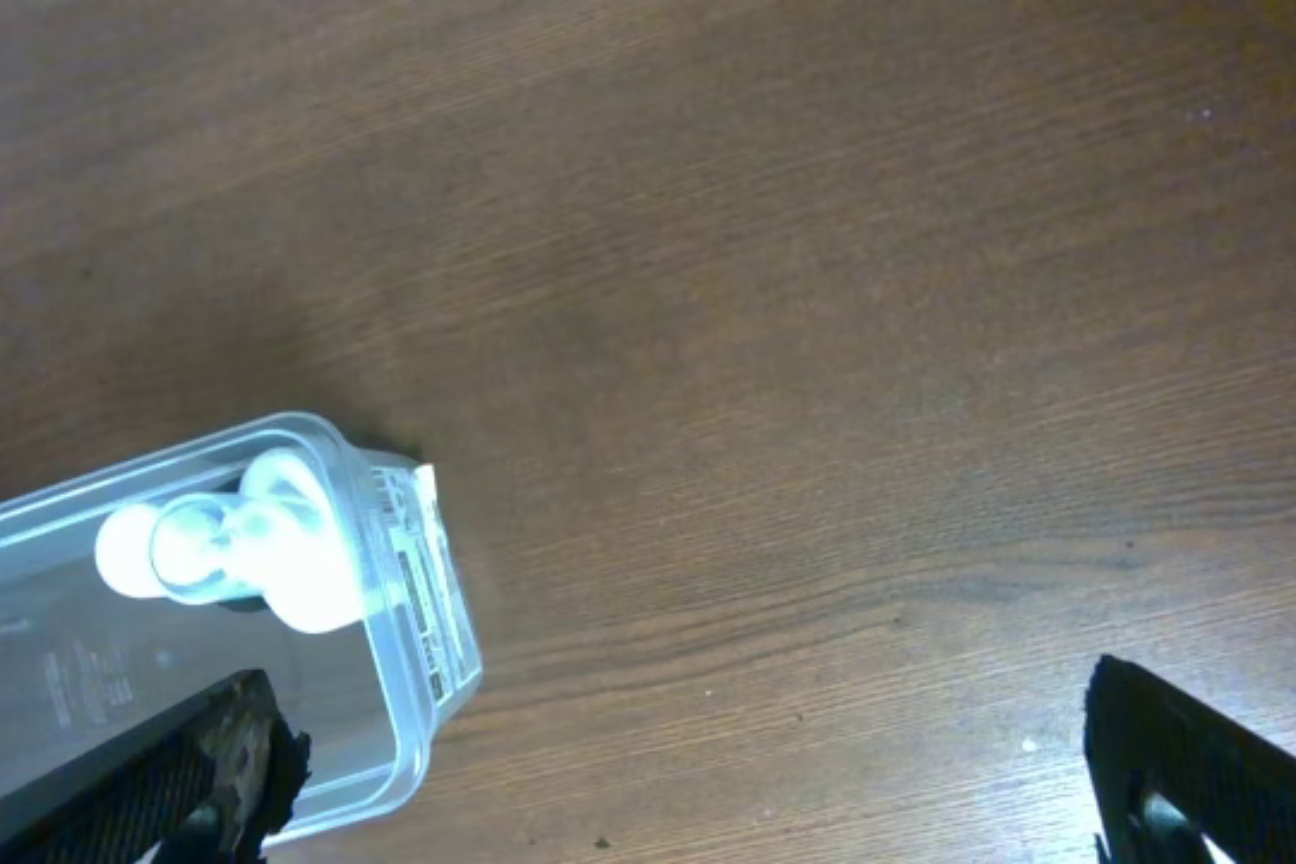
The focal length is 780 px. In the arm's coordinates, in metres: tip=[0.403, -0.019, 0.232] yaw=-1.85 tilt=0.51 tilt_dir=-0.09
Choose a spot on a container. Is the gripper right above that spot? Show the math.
Container: at (44, 661)
Spot straight below the gripper: (716, 551)
Offset right in the picture ~ -0.320 m
Offset up in the picture ~ -0.056 m
Picture right, in the arm's axes = (cos(yaw), sin(yaw)) = (cos(-1.85), sin(-1.85)) = (-0.276, -0.961)
Picture up, in the arm's axes = (-sin(yaw), cos(yaw)) = (0.961, -0.276)
Move = offset right * picture right + offset up * picture up = -0.320 * (-0.276, -0.961) + (-0.056) * (0.961, -0.276) = (0.035, 0.323) m
Goal = tip + move = (0.403, -0.019) + (0.035, 0.323) = (0.438, 0.304) m
Length of the move = sqrt(0.035**2 + 0.323**2) = 0.325 m
Lined up (within 0.02 m)? 0.325 >= 0.02, so no
